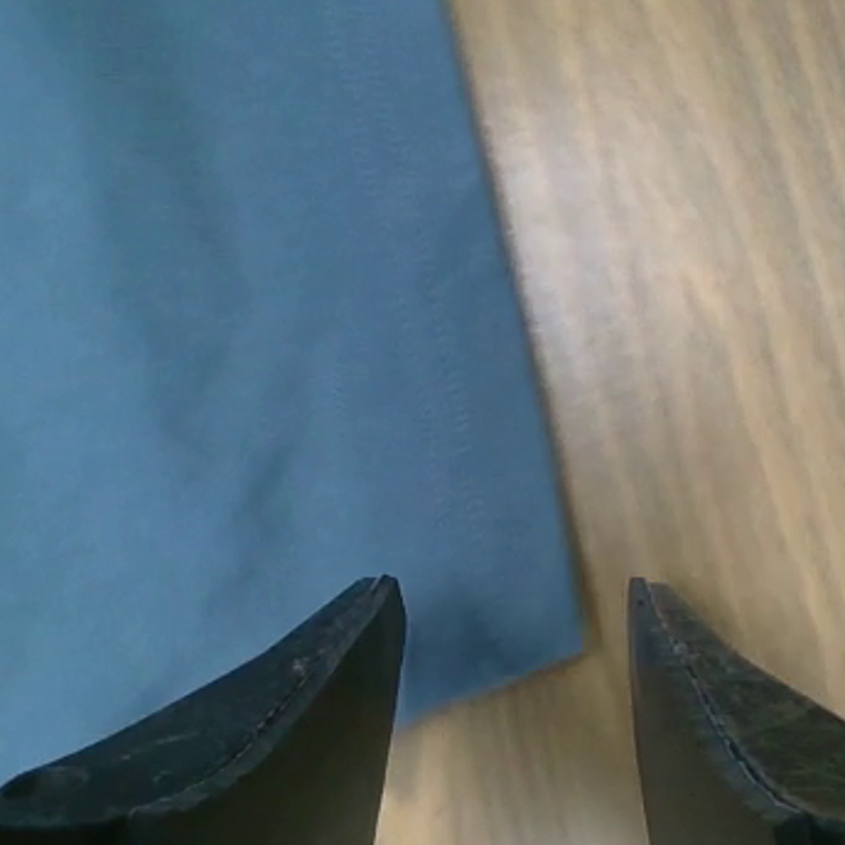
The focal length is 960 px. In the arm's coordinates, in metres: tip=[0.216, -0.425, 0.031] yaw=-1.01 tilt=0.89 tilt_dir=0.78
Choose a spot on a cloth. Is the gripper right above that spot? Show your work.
Cloth: pixel (141, 345)
Going straight down, the gripper lands at: (535, 586)
Offset right in the image ~ -0.075 m
Offset up in the image ~ 0.044 m
Image right, in the arm's axes = (cos(yaw), sin(yaw)) = (cos(-1.01), sin(-1.01)) = (0.532, -0.847)
Image up, in the arm's axes = (-sin(yaw), cos(yaw)) = (0.847, 0.532)
Move = offset right * image right + offset up * image up = -0.075 * (0.532, -0.847) + 0.044 * (0.847, 0.532) = (-0.003, 0.087) m
New position = tip + move = (0.216, -0.425) + (-0.003, 0.087) = (0.213, -0.338) m
Distance to move = sqrt((-0.003)**2 + 0.087**2) = 0.087 m
Lined up (within 0.02 m)? 0.087 >= 0.02, so no
